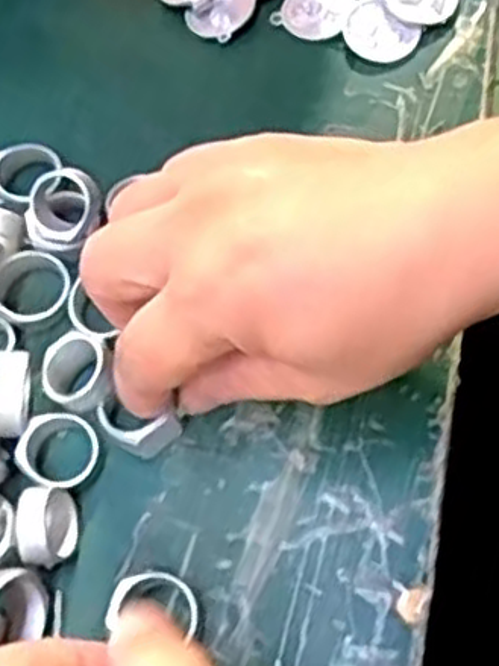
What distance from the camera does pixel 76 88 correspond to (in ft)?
1.231

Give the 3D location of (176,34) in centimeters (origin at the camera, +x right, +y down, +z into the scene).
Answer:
(-3.0, -12.0, 37.5)

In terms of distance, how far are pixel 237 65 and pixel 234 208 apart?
138 millimetres

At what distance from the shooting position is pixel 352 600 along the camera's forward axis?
0.921 ft

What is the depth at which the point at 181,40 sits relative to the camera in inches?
14.68

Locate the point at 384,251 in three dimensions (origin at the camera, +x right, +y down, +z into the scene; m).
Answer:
(0.034, -0.020, 0.237)

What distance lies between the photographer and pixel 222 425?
306 millimetres

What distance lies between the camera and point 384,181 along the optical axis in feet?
0.818

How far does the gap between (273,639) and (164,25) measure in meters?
0.235

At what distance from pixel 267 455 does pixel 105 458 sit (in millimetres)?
52

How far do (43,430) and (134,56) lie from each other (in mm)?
159

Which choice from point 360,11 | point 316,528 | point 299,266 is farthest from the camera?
point 360,11

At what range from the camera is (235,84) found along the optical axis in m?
0.361

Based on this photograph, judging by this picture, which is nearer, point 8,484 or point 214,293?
point 214,293

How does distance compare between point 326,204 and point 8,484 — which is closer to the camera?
point 326,204

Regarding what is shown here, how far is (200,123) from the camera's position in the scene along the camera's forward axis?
0.359 meters

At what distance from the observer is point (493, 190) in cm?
24.3

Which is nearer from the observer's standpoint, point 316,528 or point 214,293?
point 214,293

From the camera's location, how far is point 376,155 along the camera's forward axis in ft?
0.848

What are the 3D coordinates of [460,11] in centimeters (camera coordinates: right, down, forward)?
(8.1, -12.3, 35.4)

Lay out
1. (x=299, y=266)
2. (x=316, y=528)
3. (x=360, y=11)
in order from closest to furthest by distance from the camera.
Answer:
1. (x=299, y=266)
2. (x=316, y=528)
3. (x=360, y=11)

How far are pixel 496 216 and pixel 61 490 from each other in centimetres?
15.3

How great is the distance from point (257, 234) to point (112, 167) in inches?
5.19
